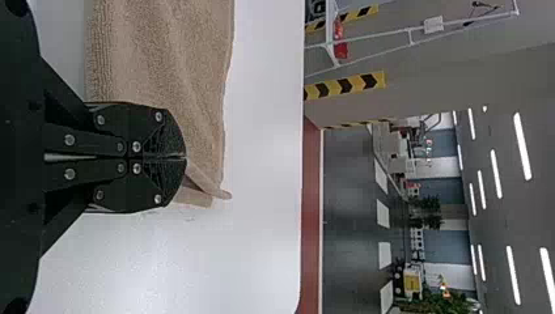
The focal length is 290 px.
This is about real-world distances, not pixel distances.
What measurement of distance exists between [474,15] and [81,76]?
2.44 metres

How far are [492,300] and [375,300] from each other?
257.55 inches

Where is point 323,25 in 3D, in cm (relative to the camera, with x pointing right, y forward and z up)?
(37.1, 249.1, 114.8)

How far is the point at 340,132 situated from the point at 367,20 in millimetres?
1965

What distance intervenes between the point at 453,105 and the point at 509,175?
5.26m

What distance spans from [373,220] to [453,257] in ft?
29.05

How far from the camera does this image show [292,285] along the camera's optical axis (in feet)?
1.49

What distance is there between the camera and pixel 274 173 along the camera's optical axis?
1.435 feet

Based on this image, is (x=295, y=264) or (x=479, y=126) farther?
(x=479, y=126)

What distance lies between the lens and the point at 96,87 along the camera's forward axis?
200 mm

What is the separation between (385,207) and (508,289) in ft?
11.74

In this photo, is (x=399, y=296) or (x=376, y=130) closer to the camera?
(x=376, y=130)

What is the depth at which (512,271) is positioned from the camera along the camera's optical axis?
6.50 metres

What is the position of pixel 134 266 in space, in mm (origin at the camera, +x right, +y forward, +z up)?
(-115, 221, -86)

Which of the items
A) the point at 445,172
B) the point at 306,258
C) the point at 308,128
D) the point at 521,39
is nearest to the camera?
the point at 521,39

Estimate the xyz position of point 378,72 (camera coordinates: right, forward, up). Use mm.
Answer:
(737, 2150, 632)

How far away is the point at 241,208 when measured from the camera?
355 mm

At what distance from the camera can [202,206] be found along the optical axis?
280mm

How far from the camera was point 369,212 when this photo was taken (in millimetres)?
5509

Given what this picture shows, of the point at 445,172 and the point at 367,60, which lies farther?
the point at 445,172

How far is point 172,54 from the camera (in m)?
0.25

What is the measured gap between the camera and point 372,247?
17.565 feet

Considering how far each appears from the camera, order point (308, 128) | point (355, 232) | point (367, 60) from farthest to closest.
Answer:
point (355, 232), point (308, 128), point (367, 60)
